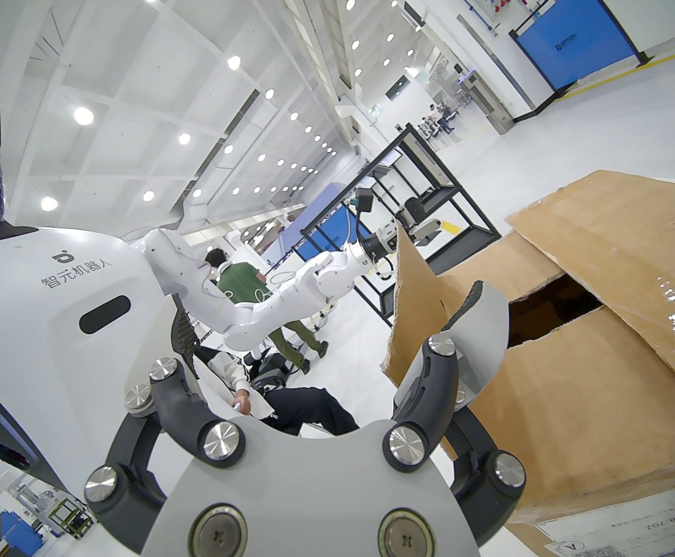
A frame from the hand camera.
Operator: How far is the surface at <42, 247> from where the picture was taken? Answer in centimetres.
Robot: Roughly 28.6 cm.
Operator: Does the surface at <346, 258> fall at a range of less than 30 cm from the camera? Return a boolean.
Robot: false
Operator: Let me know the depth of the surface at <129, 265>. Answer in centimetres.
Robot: Roughly 35.3 cm.
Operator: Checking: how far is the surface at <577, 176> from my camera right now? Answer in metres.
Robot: Its depth is about 1.550 m.
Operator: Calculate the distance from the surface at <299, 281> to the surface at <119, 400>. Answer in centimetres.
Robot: 36.1 cm or so.
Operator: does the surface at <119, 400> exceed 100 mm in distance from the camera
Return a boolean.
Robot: true
